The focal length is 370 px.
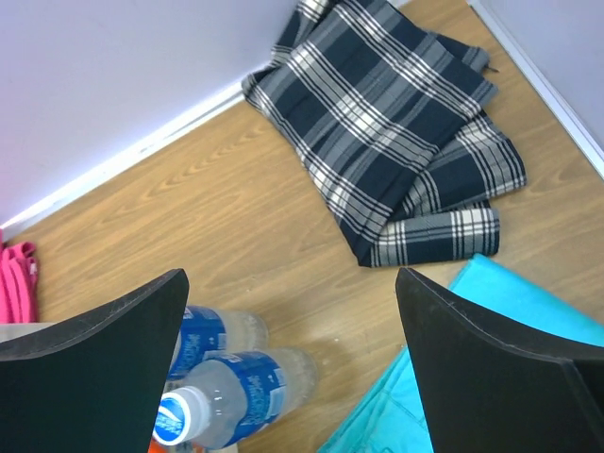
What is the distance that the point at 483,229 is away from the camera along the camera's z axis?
1.140 ft

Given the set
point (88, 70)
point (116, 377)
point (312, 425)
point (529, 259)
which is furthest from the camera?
point (88, 70)

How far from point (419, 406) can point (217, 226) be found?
318mm

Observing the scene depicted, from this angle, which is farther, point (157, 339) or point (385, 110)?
point (385, 110)

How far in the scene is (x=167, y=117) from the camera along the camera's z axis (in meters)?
0.561

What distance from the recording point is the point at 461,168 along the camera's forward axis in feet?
1.206

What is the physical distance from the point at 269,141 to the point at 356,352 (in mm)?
289

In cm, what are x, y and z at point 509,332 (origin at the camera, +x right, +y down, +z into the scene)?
(4.5, 2.3, 8.1)

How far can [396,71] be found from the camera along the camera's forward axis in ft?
1.360

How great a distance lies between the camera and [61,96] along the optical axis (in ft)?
1.543

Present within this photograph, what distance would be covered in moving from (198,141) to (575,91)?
467mm

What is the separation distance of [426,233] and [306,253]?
0.142 metres

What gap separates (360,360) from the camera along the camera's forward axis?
391 millimetres

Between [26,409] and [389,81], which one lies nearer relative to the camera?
[26,409]

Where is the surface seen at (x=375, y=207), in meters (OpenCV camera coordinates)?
(0.071, -0.021, 0.374)

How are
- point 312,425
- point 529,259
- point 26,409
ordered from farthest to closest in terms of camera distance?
point 312,425, point 529,259, point 26,409

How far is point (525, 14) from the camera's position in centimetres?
42.1

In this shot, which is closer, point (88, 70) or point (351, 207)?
point (351, 207)

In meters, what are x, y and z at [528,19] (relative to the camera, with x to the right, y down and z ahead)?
(0.257, -0.240, 0.420)

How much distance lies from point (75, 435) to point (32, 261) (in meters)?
0.638

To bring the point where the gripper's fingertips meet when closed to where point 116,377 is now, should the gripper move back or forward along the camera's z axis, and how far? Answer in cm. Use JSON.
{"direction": "back", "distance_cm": 5.5}

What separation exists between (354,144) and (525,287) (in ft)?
0.721

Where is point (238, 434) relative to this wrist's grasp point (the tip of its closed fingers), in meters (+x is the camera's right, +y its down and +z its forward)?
(-0.041, 0.126, 0.111)

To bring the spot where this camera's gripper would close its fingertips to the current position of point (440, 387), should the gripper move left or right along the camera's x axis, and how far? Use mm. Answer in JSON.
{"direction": "right", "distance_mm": 44}

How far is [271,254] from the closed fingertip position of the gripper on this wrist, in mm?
310

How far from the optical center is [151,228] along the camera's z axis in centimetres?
53.1

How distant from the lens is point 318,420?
0.390m
